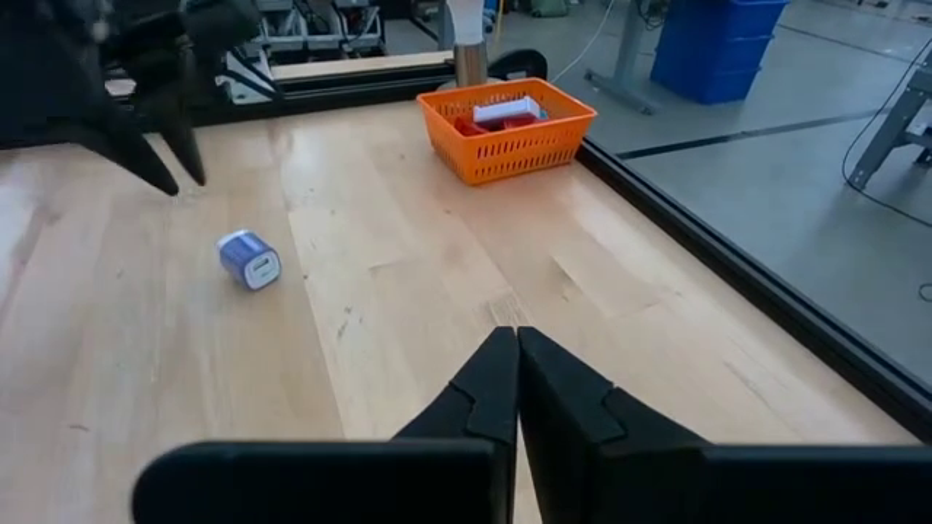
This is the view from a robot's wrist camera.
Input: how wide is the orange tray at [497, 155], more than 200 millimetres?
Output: Nope.
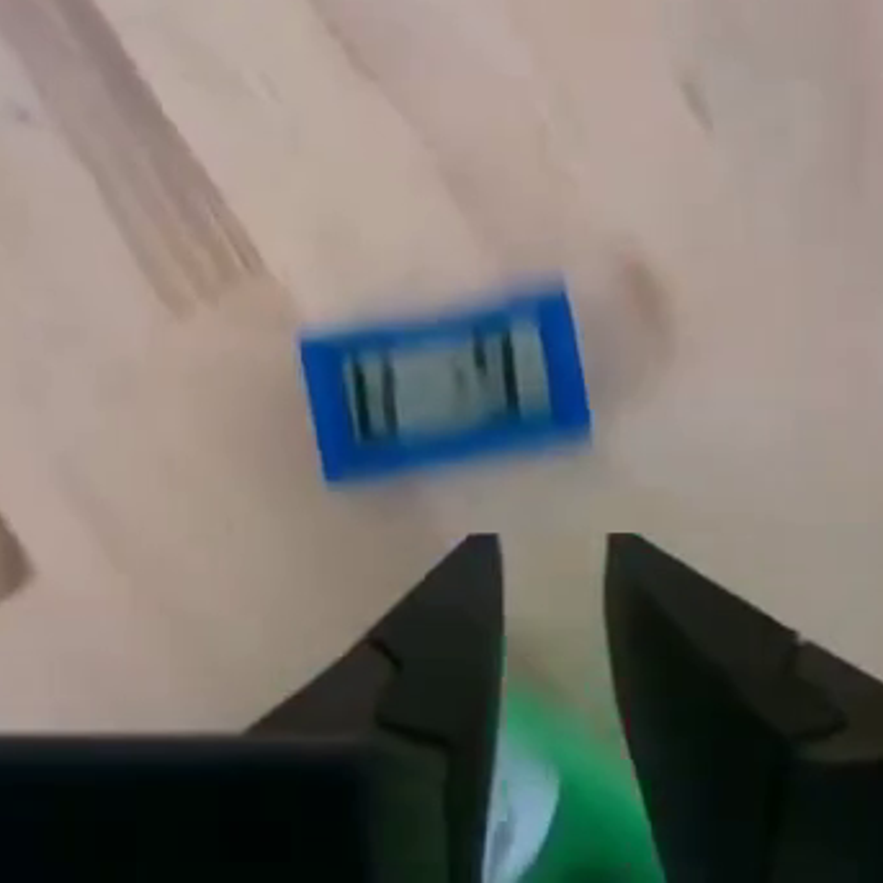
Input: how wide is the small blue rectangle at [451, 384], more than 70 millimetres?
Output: Nope.
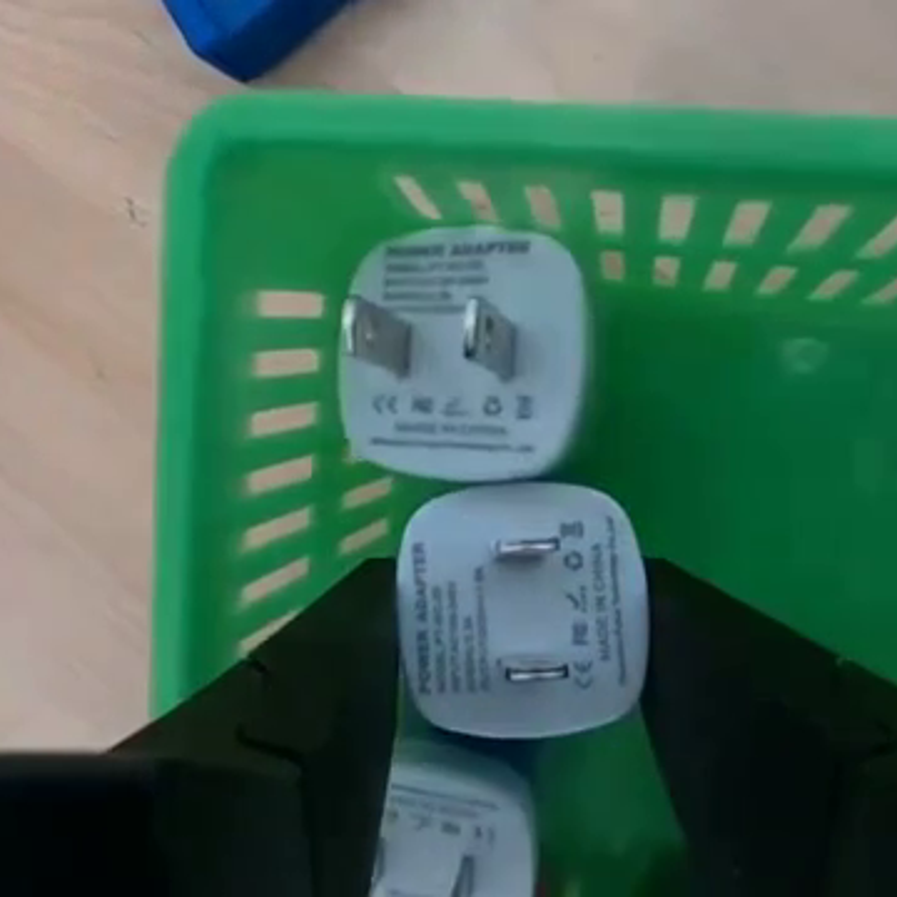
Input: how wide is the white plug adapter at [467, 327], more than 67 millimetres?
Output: Nope.
